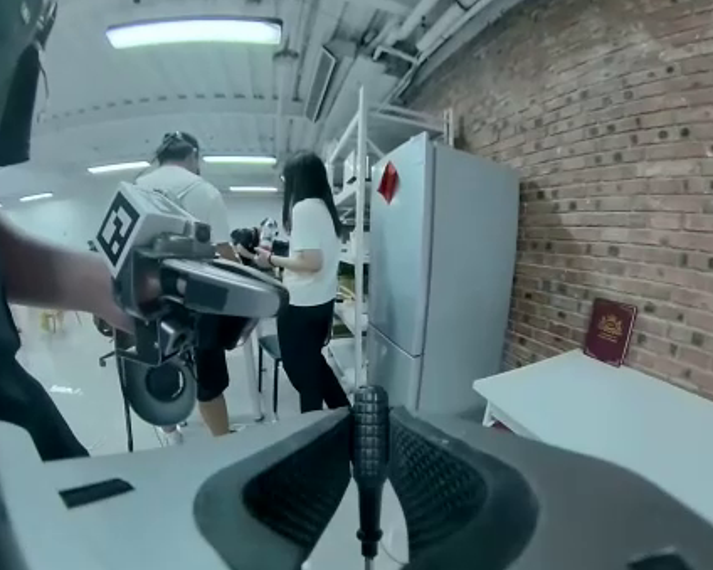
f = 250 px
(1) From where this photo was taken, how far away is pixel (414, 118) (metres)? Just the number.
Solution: 1.38
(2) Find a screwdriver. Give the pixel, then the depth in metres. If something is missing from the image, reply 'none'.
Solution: (369, 475), 0.10 metres
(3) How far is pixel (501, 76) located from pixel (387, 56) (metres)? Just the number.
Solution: 0.97
